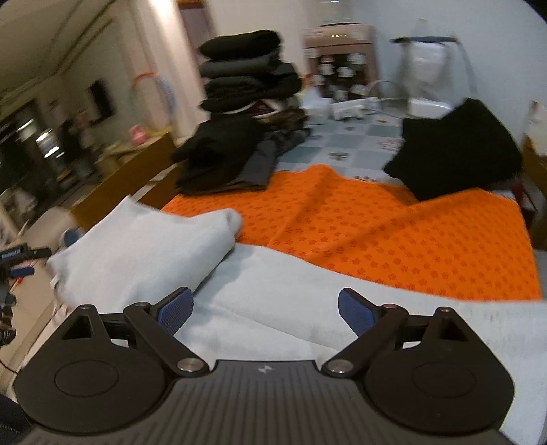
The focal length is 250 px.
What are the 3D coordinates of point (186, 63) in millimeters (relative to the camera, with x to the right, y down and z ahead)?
(-927, -1907, 2367)

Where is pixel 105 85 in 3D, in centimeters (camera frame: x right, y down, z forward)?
(-239.6, -216.3, 277.7)

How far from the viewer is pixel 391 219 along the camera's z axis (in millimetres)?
376

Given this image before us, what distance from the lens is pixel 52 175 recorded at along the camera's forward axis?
143.17 inches

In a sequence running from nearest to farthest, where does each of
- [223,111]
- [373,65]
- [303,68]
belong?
1. [223,111]
2. [373,65]
3. [303,68]

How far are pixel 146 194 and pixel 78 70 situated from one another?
432.9cm

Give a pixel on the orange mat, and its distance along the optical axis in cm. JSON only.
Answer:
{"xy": [393, 233], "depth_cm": 37.5}

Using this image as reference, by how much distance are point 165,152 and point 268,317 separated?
68.1 cm

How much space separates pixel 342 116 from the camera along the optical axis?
0.808m

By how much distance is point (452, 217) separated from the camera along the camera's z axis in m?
0.365

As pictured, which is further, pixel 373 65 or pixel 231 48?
pixel 373 65

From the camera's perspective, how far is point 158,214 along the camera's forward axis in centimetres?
48.5

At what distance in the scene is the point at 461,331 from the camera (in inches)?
2.50

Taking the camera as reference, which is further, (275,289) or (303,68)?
(303,68)

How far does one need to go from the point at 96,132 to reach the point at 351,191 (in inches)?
188.43

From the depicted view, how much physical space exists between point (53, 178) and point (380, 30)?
553.9 cm

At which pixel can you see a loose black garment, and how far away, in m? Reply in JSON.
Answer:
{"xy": [455, 151], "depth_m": 0.369}

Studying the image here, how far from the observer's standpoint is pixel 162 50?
2.129 meters

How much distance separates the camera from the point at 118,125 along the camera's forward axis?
10.633ft
